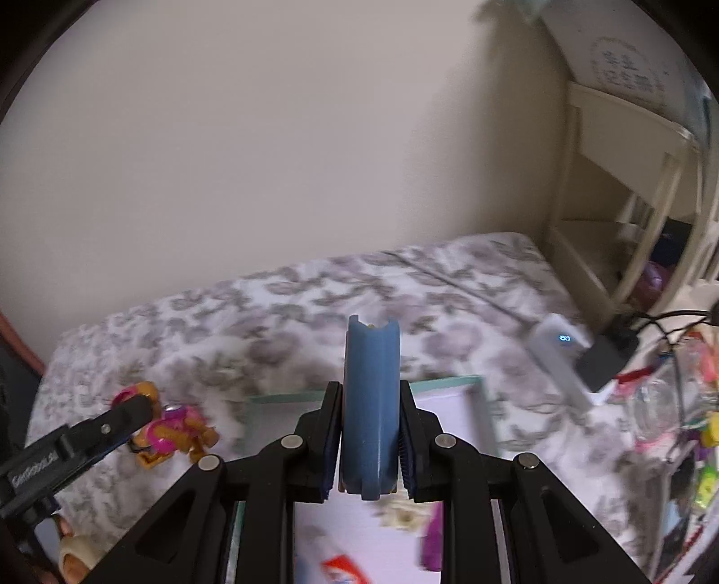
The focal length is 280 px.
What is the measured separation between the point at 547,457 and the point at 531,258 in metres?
0.289

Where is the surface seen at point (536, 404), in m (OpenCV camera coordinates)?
(0.174, 0.089, 0.231)

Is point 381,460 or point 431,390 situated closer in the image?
point 381,460

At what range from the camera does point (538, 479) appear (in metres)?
0.055

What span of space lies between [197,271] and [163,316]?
0.349 ft

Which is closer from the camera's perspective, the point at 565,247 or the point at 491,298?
the point at 491,298

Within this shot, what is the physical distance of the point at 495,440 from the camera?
0.199 metres

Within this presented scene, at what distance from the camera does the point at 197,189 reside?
32.6 cm

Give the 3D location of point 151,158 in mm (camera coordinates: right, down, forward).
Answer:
(-323, -240, 274)

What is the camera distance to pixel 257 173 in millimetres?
328

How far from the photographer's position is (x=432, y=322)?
316 millimetres

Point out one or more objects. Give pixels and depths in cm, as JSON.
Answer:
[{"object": "white power bank", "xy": [557, 364], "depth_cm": 23.2}, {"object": "tray", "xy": [479, 382], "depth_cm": 23.8}]

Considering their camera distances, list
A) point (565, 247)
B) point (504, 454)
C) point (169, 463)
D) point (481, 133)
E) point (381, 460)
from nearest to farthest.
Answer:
point (381, 460), point (504, 454), point (169, 463), point (481, 133), point (565, 247)

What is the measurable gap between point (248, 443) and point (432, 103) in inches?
18.15

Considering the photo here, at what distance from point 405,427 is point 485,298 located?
0.285 metres

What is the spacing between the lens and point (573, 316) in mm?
286

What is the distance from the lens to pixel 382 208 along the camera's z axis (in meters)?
0.385

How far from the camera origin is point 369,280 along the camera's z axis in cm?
37.5
